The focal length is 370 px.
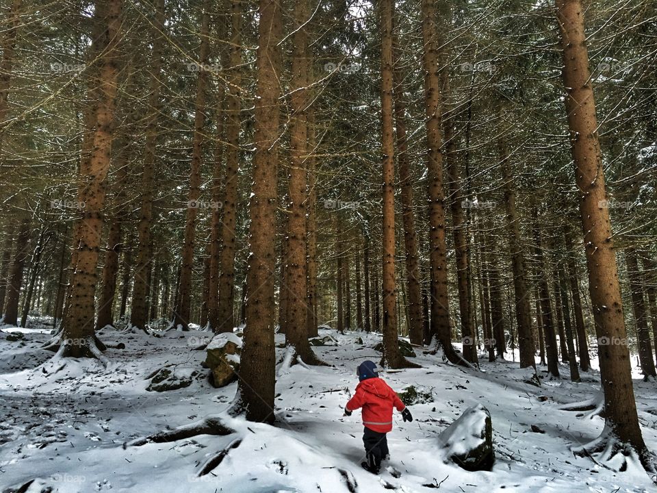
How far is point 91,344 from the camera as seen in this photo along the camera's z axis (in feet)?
33.1

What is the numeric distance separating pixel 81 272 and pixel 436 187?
10463 mm

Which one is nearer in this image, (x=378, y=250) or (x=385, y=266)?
(x=385, y=266)

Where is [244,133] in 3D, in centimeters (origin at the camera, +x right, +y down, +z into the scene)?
(-355, -480, 1571)

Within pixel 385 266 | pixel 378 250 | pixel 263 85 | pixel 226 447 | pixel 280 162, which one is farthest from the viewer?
pixel 378 250

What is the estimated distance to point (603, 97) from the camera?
12477 millimetres

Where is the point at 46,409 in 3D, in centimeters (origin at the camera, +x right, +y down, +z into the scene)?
(-480, 276, 631)

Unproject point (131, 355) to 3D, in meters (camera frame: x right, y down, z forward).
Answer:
(-6.06, 3.35, 11.39)

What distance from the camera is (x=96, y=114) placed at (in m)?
10.8

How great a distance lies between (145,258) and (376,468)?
14.2 metres

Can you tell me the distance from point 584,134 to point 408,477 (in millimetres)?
6095

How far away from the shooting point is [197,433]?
4.88 meters

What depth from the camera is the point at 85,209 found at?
34.2 ft

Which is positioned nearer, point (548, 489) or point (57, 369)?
point (548, 489)

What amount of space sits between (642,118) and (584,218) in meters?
7.31

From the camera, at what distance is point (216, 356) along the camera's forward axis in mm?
8867

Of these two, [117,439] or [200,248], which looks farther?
[200,248]

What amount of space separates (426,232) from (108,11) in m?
15.3

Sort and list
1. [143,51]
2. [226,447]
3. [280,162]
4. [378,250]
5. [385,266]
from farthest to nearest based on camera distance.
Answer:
[378,250] → [143,51] → [385,266] → [280,162] → [226,447]

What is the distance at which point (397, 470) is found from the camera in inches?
183

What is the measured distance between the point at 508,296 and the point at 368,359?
39.3 feet

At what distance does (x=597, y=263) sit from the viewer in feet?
19.8

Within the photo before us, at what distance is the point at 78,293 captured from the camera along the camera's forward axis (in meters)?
10.0
